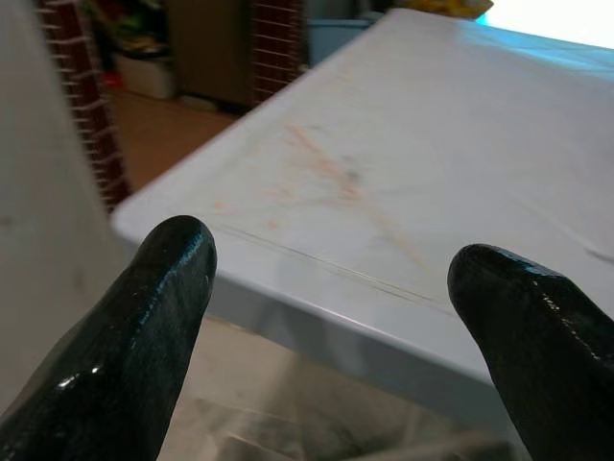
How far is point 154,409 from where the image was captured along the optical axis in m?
0.07

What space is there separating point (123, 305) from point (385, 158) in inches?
9.96

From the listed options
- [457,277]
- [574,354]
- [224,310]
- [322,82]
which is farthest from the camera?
[322,82]

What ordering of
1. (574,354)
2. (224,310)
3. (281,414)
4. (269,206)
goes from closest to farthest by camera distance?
1. (574,354)
2. (224,310)
3. (269,206)
4. (281,414)

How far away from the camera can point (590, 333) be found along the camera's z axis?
6.3 centimetres

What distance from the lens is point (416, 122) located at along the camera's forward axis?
345 mm

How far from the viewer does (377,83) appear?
41.4 centimetres

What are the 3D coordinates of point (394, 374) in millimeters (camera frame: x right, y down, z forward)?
(39, 68, 184)

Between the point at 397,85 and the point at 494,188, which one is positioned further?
the point at 397,85

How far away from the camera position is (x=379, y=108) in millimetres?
363

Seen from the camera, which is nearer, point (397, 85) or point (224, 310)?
point (224, 310)

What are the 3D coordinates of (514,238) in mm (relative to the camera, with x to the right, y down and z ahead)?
(121, 6, 233)

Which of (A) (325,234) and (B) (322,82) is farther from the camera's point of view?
(B) (322,82)

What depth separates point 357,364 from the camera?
19.2cm

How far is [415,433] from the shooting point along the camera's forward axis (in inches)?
32.96

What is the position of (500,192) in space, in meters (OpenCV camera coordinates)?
(0.130, -0.025, 0.270)

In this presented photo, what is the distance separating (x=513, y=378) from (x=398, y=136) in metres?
0.27

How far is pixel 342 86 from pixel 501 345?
1.173ft

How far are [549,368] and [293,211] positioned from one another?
182 millimetres

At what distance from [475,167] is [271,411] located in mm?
773

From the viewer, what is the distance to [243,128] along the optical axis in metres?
0.32

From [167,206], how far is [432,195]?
0.17 m

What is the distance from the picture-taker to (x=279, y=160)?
28.2cm
